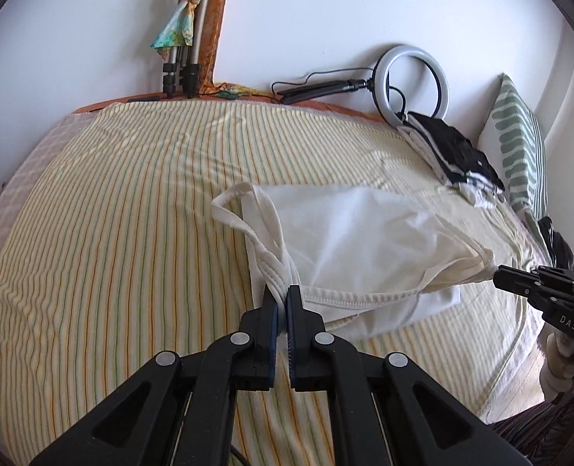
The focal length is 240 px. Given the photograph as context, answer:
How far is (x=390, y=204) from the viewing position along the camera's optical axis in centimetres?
23.0

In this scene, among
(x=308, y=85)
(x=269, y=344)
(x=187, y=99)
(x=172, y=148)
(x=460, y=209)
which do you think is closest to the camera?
(x=269, y=344)

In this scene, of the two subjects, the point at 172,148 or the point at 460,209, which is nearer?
the point at 172,148

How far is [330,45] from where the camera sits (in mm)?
404

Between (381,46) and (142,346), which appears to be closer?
(142,346)

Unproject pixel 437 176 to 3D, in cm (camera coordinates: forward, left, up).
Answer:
(39.2, -29.8, 11.1)

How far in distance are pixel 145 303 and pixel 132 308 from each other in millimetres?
10

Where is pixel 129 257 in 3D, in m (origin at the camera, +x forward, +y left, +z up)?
(0.159, 0.125, -0.020)

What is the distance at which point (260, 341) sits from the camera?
0.251 feet

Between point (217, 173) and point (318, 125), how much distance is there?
9.22 inches

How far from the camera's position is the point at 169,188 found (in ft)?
0.704

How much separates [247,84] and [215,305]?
19.01 inches

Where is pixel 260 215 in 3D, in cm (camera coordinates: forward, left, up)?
(16.1, 1.8, 1.2)

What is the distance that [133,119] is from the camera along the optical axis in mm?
295

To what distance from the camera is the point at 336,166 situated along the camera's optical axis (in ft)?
0.998

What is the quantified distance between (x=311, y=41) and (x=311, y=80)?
0.100 metres

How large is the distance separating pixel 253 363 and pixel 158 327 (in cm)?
10.1

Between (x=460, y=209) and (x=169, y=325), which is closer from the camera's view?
(x=169, y=325)

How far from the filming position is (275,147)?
0.989 feet

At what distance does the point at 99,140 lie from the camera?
250 millimetres

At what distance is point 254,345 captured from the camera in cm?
7.5

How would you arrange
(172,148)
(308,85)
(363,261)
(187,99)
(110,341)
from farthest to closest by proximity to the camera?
(308,85)
(187,99)
(172,148)
(363,261)
(110,341)
